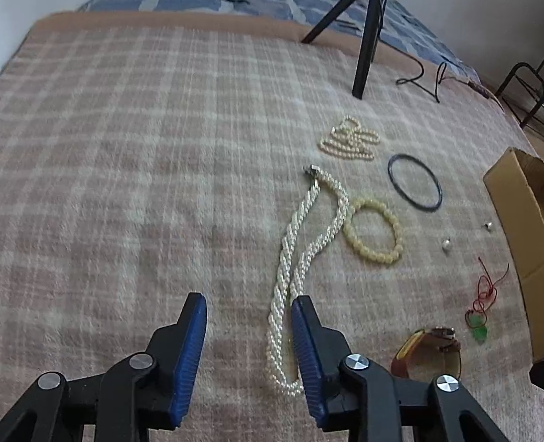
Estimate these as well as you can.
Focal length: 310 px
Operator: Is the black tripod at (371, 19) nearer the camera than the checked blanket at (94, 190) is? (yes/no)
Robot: No.
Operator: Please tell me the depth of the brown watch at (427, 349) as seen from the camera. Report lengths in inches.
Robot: 7.9
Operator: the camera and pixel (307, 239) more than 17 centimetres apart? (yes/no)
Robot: Yes.
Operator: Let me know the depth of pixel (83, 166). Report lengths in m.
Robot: 0.212
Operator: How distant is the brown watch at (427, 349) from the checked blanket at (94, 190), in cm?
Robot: 28.2
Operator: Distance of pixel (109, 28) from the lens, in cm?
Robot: 33.7
